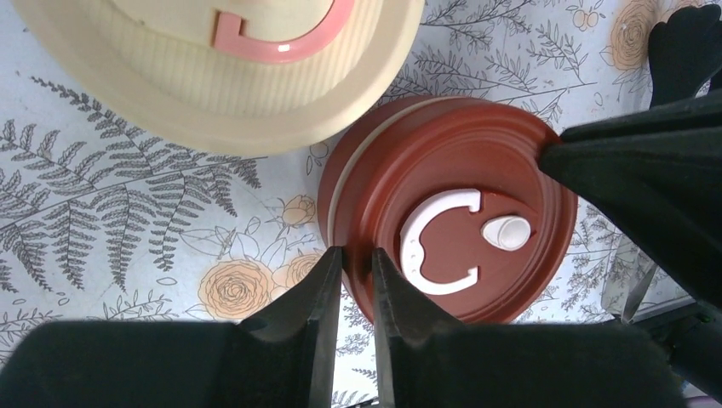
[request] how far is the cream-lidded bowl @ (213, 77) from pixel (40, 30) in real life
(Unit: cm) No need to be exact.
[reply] 4 cm
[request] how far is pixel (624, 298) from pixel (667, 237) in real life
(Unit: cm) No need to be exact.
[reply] 22 cm
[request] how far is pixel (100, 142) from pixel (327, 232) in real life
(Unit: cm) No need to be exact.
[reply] 11 cm
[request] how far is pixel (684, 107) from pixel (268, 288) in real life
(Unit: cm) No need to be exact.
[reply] 20 cm
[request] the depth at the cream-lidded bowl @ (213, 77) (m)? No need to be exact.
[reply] 0.11 m
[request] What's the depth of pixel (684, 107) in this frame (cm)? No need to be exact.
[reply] 12 cm
